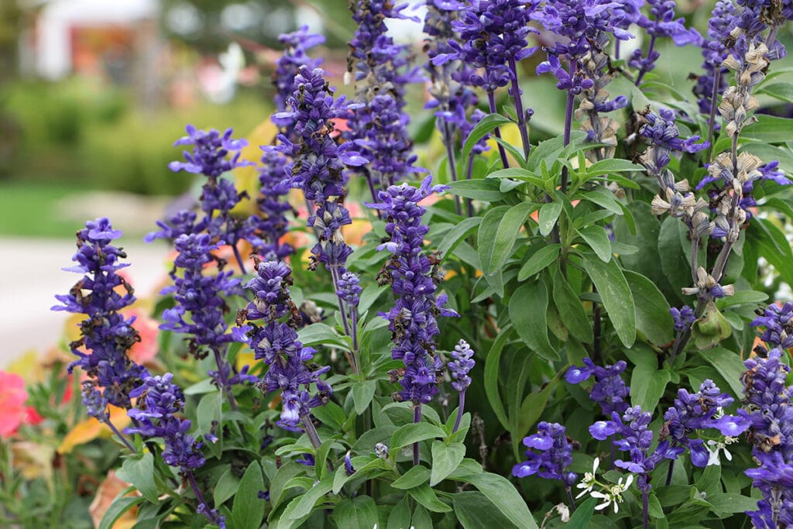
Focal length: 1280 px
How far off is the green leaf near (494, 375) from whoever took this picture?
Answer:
692 millimeters.
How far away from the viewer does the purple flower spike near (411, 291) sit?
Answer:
611 millimeters.
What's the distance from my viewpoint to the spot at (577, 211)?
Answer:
679 millimeters.
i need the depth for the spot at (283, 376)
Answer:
624 millimeters.
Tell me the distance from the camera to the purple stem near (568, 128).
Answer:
679 millimeters.
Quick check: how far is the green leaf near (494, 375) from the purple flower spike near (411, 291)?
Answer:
105 millimeters.
